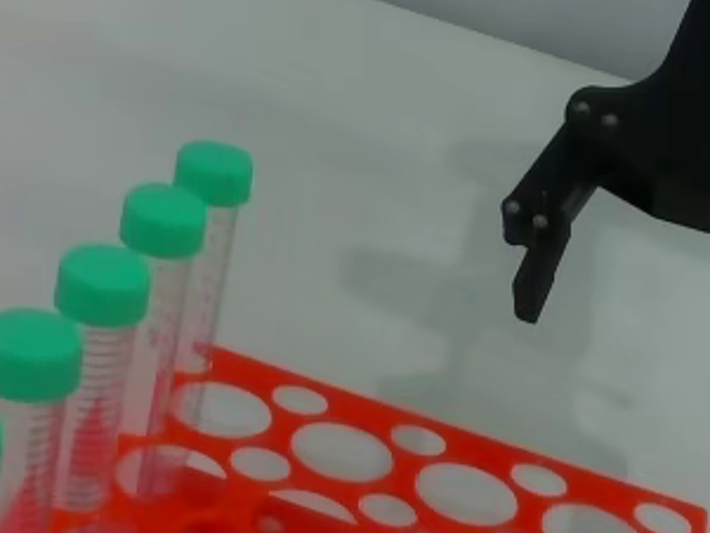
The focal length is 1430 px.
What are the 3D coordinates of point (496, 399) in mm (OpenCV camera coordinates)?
(53, 50, 536)

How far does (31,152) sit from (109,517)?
11.83 inches

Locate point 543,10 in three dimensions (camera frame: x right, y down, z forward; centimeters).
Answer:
(11.5, -15.6, 88.2)

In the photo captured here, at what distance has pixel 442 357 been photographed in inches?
21.75

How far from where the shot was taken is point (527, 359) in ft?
1.856

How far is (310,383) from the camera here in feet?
1.375

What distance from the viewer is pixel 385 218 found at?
64.7 centimetres

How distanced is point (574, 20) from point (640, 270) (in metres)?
0.264

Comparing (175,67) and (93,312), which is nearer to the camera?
(93,312)

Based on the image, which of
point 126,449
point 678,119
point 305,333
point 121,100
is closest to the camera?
point 126,449

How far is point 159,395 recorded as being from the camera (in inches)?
14.88

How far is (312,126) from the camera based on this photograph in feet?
2.353

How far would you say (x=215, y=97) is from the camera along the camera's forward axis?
71.8cm

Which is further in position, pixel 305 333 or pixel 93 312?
pixel 305 333

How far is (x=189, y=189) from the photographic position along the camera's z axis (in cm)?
38.0

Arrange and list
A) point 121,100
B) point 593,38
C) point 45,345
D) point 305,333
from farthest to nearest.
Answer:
1. point 593,38
2. point 121,100
3. point 305,333
4. point 45,345

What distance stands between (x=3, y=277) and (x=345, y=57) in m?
0.328

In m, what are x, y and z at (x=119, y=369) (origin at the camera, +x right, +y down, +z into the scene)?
(-0.054, 0.024, 0.332)

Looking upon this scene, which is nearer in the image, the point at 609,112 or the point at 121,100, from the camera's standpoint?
the point at 609,112

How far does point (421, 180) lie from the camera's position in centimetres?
69.1

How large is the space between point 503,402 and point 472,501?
0.228 feet

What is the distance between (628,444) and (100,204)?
0.236 m

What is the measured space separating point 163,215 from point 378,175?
338mm
